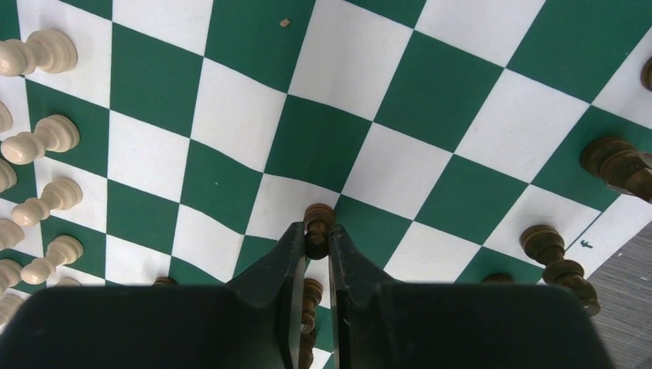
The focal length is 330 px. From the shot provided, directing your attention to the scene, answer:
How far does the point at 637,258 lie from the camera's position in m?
0.157

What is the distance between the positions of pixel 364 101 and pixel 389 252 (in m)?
0.078

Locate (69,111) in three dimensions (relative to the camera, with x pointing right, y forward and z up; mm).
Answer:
(-113, 147, 35)

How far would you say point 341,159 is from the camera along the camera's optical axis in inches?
5.75

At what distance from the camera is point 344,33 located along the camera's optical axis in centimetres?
12.0

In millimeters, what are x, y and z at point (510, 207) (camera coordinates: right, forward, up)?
(85, 150, -9)

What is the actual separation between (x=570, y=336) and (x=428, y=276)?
0.151 metres

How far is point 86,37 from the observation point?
0.430 feet

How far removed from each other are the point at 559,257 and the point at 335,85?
118mm

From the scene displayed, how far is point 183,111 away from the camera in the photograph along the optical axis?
0.467 feet

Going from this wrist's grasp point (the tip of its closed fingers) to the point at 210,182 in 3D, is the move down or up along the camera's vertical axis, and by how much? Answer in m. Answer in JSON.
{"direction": "up", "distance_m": 0.021}

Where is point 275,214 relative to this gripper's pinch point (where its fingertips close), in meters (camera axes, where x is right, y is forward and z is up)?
(-0.020, 0.014, 0.005)

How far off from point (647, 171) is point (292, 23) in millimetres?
129

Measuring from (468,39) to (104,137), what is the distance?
0.159 meters

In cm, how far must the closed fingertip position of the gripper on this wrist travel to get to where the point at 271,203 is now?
2.6

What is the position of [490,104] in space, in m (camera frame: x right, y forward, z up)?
(0.065, 0.129, 0.033)

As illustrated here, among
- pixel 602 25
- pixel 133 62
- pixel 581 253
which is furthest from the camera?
pixel 581 253

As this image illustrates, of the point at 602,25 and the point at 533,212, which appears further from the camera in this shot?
the point at 533,212

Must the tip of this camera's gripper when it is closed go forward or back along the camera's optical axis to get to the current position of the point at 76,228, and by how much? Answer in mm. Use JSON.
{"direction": "forward", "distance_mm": 32}

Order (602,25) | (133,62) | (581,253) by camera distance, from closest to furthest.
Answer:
(602,25), (133,62), (581,253)

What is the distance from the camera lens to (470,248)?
0.162 metres

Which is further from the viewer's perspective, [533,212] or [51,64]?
[533,212]

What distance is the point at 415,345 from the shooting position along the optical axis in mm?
30

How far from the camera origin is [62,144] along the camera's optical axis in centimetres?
14.6

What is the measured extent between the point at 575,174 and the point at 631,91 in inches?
1.39

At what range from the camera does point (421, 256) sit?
6.61 inches
